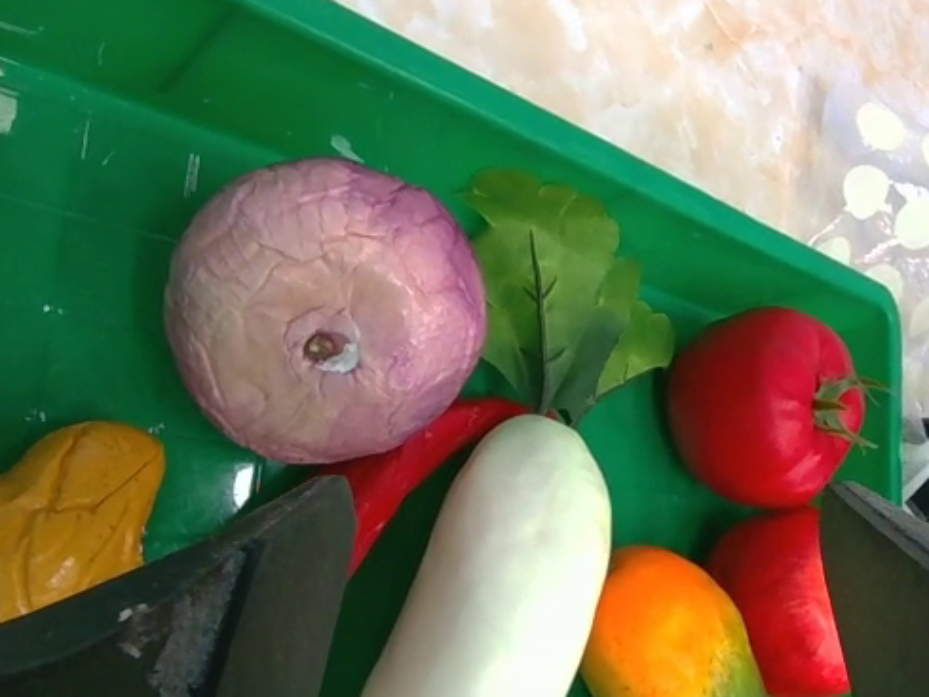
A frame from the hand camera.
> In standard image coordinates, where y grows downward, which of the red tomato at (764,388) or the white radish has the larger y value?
The white radish.
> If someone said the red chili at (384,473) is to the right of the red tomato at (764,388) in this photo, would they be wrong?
Yes.
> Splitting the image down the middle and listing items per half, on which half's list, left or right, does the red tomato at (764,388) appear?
Right.
